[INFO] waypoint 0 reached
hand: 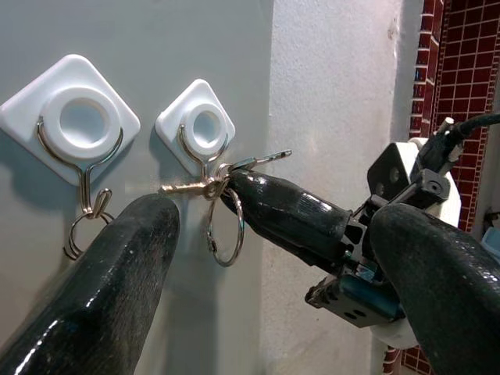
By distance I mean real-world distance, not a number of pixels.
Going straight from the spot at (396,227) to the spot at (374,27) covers 34 centimetres.
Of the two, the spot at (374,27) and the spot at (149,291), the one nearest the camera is the spot at (149,291).
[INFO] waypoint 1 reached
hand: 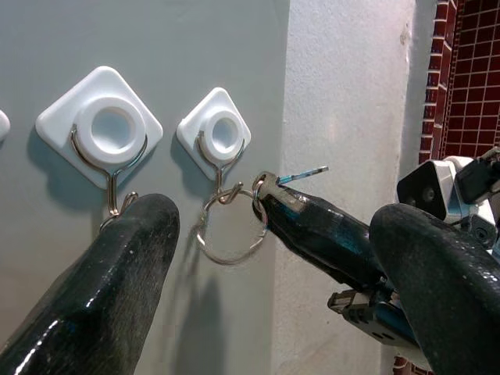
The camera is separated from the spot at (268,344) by 27 centimetres.
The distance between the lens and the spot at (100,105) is 13 centimetres.
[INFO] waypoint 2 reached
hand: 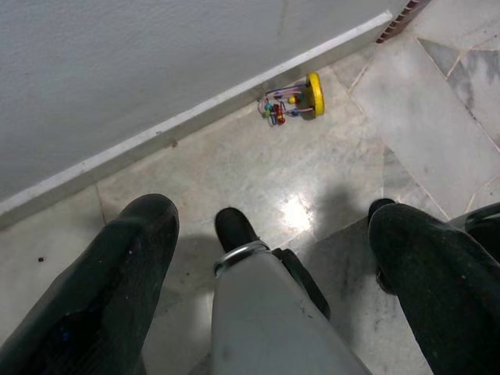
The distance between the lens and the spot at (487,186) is 70 centimetres.
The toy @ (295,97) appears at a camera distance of 68 centimetres.
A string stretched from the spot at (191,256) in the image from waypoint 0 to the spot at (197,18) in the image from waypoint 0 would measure 13 centimetres.
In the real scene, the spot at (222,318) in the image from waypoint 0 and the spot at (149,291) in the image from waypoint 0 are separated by 16 centimetres, point to point.
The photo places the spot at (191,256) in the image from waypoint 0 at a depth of 19 centimetres.
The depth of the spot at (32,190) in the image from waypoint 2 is 55 centimetres.
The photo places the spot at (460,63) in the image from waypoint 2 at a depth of 73 centimetres.
